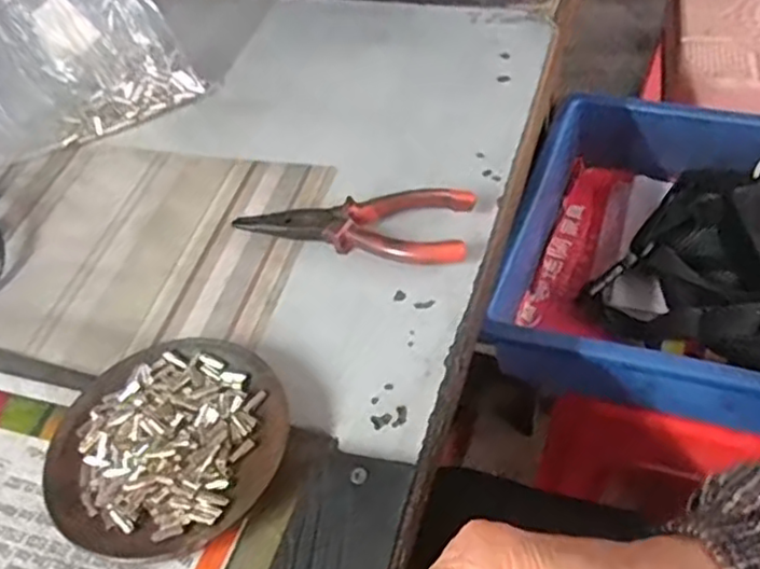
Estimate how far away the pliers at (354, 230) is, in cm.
43.1
